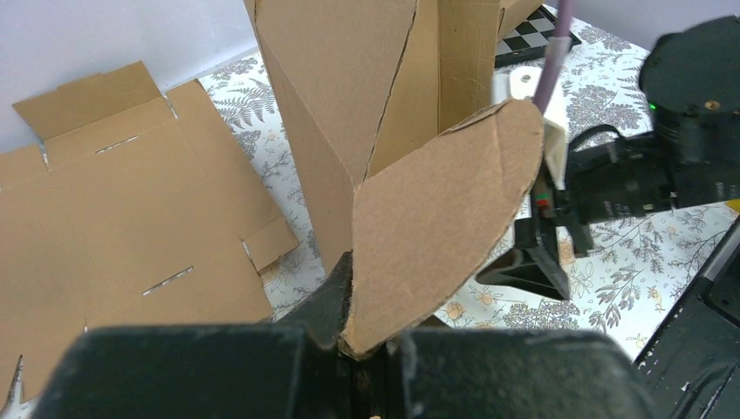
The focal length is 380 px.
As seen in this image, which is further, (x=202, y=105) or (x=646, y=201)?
(x=202, y=105)

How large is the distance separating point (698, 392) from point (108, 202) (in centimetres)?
68.9

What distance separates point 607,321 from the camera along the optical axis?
39.0 centimetres

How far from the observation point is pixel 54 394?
0.03 m

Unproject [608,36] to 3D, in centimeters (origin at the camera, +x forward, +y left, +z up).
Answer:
(66.5, -42.5, 31.8)

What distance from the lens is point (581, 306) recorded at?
400 mm

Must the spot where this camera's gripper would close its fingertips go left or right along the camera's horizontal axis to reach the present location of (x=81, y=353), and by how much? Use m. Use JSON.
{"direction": "left", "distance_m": 0.023}

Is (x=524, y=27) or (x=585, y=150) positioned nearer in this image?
(x=585, y=150)

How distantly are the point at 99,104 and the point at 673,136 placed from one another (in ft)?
2.22

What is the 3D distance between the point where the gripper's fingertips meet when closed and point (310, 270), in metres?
0.29

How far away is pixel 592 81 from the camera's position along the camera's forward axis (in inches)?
23.60

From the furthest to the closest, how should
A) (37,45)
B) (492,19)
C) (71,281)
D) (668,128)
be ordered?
(37,45)
(71,281)
(492,19)
(668,128)

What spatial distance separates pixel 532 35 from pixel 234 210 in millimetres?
565

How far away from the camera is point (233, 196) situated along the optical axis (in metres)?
0.48

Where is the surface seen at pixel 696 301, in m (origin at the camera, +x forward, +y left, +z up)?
(0.398, -0.349, -0.094)

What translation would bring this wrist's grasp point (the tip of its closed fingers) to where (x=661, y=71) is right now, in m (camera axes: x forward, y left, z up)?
(0.041, -0.150, 0.092)

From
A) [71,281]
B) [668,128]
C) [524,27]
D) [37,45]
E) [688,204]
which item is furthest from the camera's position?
[524,27]

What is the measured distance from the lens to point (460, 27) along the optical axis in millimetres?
370

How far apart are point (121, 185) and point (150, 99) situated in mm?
166

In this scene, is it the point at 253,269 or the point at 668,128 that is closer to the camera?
the point at 668,128

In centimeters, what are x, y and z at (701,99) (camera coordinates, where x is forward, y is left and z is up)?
(17.8, -15.8, 5.5)

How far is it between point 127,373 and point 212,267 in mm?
434

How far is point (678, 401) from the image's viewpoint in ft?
1.14

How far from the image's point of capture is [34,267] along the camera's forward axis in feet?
1.42

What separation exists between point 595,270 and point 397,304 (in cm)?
42.8

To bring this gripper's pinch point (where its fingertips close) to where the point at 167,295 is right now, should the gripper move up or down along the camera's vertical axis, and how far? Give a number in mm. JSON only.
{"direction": "down", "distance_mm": 72}

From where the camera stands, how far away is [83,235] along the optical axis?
1.498ft
